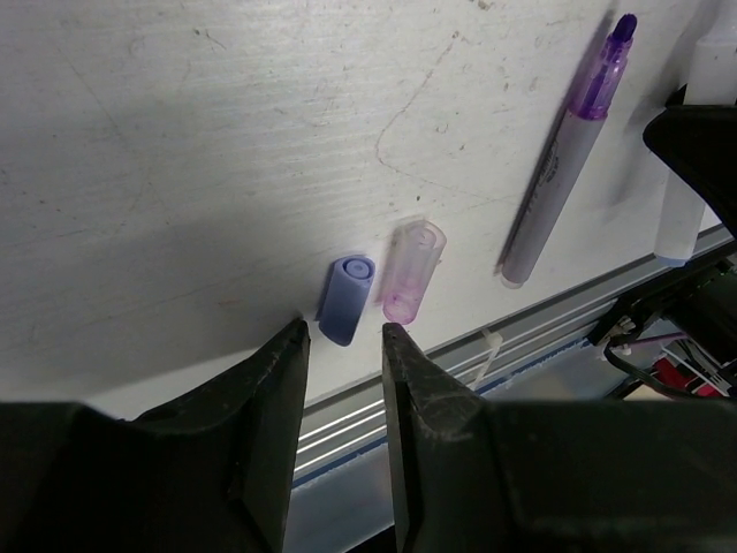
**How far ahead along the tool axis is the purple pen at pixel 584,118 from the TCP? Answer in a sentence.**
I'd say 3.4 centimetres.

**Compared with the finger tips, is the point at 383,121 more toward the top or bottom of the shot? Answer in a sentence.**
The point at 383,121 is nearer the top of the shot than the finger tips.

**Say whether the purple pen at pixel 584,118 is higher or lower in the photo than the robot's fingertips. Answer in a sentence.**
The purple pen at pixel 584,118 is higher in the photo.

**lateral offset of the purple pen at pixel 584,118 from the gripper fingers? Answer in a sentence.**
My estimate is 6.8 centimetres to the right.

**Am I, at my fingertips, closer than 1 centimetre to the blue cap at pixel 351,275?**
No.

